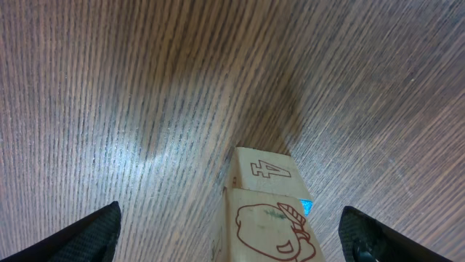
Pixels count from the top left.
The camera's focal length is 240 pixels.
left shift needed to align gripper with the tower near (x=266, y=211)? no
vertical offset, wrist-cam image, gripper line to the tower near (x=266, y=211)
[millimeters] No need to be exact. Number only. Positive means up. 14
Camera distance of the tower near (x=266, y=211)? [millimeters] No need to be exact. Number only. 78
